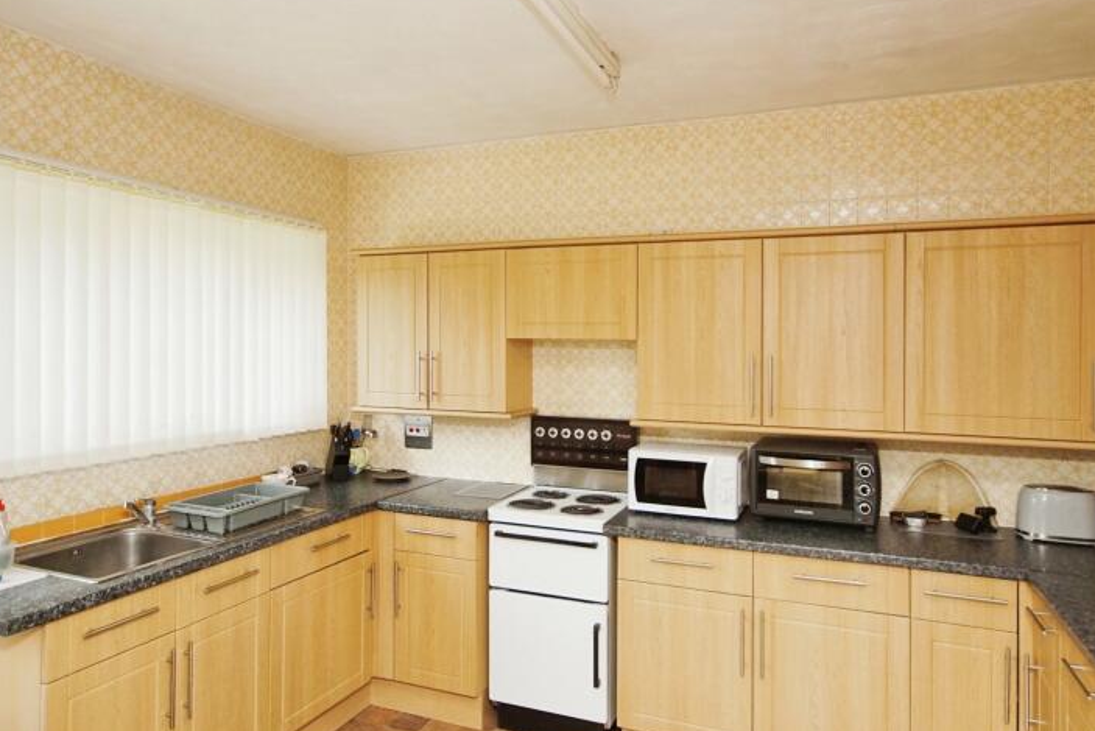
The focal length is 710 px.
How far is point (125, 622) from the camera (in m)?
1.960
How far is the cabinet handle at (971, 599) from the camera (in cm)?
223.7
